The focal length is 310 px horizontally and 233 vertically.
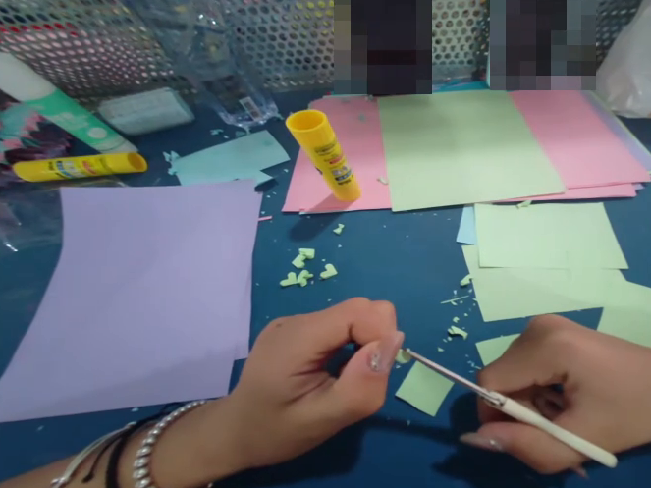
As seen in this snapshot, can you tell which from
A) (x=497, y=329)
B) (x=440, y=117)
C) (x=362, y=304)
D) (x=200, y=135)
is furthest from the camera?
(x=200, y=135)

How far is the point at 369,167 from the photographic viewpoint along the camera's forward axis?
0.289 m

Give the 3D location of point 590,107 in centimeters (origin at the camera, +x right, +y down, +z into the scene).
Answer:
(27.0, -19.1, 25.4)

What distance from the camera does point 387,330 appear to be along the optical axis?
0.119 metres

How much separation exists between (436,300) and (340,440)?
117mm

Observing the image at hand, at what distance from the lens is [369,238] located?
25.1cm

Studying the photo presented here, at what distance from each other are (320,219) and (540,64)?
0.298 m

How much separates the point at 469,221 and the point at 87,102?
0.429 metres

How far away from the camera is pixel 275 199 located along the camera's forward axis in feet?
0.995

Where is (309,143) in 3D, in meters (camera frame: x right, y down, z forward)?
(-0.008, -0.084, 0.204)

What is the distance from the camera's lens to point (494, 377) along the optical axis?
124mm

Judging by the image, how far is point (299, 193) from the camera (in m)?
0.298

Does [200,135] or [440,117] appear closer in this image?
[440,117]

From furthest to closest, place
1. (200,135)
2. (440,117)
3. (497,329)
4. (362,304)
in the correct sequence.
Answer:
1. (200,135)
2. (440,117)
3. (497,329)
4. (362,304)

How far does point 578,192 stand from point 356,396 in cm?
25.3

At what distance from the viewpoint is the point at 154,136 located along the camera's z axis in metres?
0.407

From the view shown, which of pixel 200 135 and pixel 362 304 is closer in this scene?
pixel 362 304

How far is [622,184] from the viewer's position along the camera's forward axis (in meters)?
0.199

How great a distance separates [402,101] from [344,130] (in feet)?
0.276

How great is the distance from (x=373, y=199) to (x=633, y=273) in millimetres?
214

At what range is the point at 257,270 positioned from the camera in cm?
26.4

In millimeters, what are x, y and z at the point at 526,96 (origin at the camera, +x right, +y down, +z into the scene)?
(216, -217, 289)
